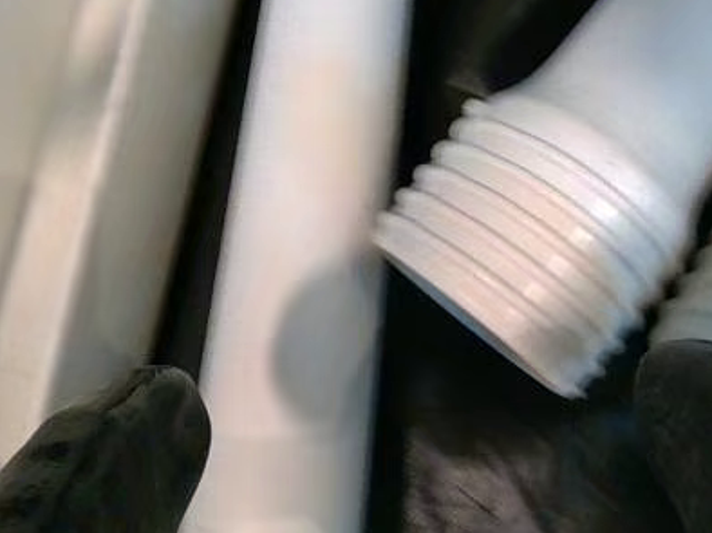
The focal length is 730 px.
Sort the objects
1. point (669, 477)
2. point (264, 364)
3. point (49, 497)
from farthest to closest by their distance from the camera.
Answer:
point (264, 364), point (669, 477), point (49, 497)

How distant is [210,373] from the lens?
0.448 ft

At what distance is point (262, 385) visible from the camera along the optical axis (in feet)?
0.426

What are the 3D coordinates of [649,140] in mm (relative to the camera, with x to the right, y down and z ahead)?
(46, -20, 114)

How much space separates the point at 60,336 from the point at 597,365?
0.100 meters

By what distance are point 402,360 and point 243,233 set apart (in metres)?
0.039

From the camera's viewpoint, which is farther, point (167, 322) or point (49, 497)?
point (167, 322)

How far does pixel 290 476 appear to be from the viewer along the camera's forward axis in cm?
12.6

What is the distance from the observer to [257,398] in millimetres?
129

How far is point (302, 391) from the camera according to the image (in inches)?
5.10

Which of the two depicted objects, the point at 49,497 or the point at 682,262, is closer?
the point at 49,497

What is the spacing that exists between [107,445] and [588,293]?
72 millimetres

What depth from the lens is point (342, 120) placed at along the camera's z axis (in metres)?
0.141

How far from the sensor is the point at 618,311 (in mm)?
112

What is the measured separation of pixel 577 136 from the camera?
0.114 meters

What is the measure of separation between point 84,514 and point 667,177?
9.5 cm

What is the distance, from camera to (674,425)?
0.090 meters

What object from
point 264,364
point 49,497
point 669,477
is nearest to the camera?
point 49,497

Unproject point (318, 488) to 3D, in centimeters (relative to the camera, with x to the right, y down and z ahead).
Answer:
(-0.6, 3.9, 12.7)

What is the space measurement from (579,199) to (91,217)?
0.304ft

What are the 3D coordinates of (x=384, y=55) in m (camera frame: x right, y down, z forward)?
(0.006, -0.042, 0.147)

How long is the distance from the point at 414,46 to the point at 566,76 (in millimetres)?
41

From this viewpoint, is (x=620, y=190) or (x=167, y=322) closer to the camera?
(x=620, y=190)
